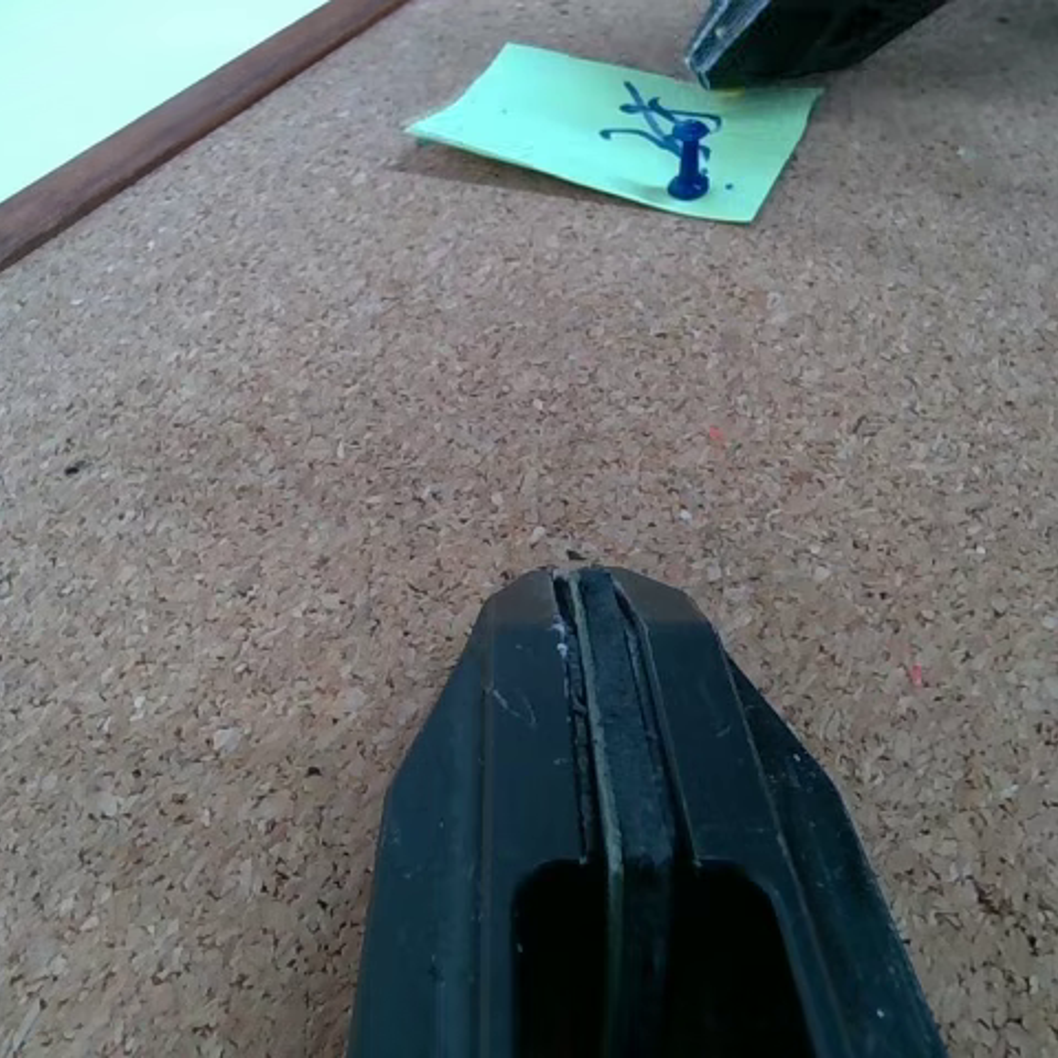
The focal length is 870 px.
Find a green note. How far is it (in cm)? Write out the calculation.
Location: (583, 122)
Endpoints: (450, 108), (788, 157)
Apparent size = √((788 − 450)² + (157 − 108)²) = 342 px
True size ≈ 7.6 cm
Depth = focal length × true size / apparent size = 870 × 7.6 / 342 = 19.3 cm
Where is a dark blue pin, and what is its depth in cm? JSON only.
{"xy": [691, 181], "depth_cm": 16.9}
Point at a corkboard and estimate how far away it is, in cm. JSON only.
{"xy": [157, 530], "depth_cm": 12.6}
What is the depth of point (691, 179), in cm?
16.9
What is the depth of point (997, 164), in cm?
16.8
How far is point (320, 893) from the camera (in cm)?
9.2
